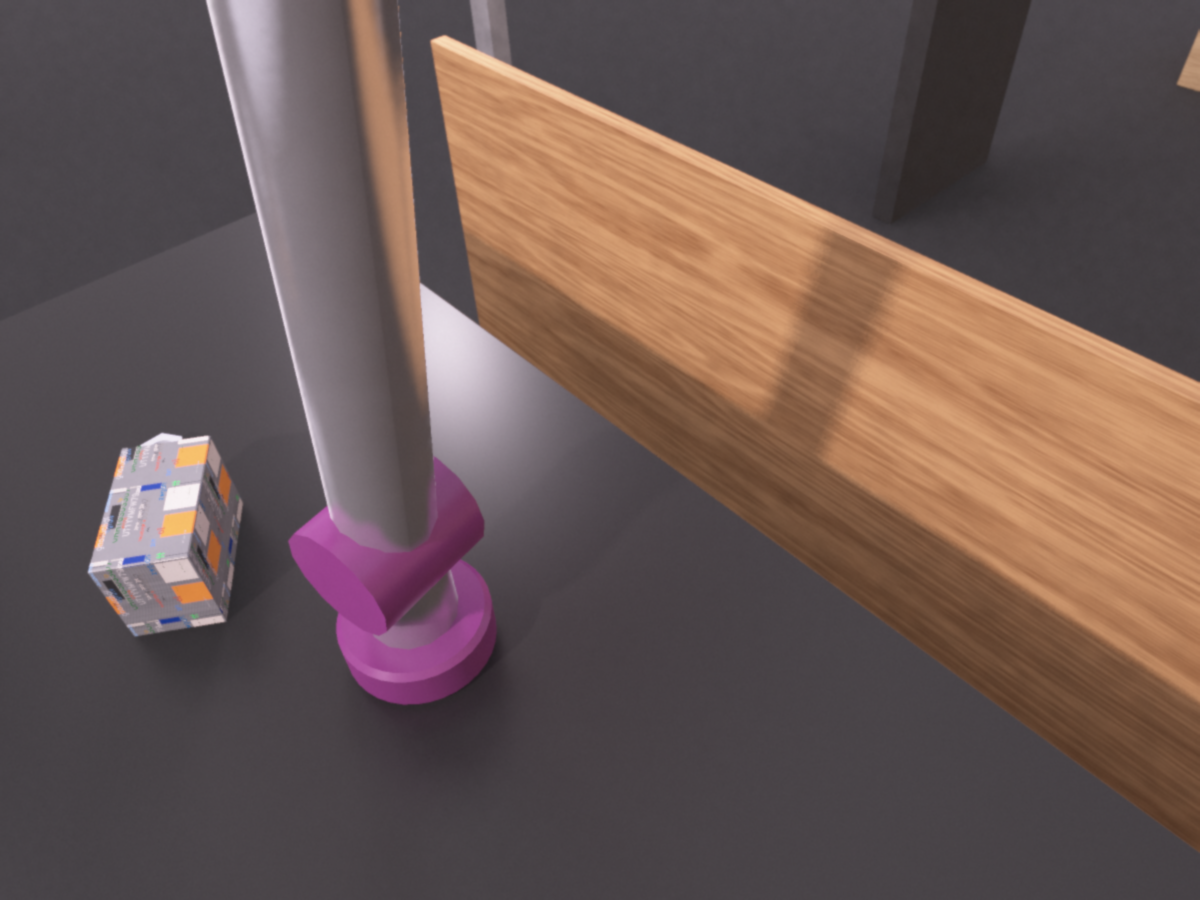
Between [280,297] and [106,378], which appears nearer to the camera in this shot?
[280,297]

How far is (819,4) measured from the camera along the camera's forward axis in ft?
10.825

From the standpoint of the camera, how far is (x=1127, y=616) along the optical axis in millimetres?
729

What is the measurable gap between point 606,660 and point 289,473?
310mm

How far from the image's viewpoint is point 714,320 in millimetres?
935

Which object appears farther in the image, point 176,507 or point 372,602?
point 176,507

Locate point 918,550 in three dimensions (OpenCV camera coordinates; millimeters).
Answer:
(306, 97, 879)

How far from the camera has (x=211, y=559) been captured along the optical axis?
0.625 metres

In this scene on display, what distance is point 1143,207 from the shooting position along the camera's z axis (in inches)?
89.97

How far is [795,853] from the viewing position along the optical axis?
510mm

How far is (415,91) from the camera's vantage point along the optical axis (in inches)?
115.65

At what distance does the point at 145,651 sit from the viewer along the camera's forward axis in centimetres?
62.2

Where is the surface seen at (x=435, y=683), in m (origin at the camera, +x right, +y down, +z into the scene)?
(-0.102, 0.145, 0.569)

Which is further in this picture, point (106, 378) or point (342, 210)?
point (106, 378)

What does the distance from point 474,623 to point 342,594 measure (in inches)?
3.77

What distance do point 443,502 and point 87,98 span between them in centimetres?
318.3

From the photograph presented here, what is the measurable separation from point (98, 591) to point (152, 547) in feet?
0.357
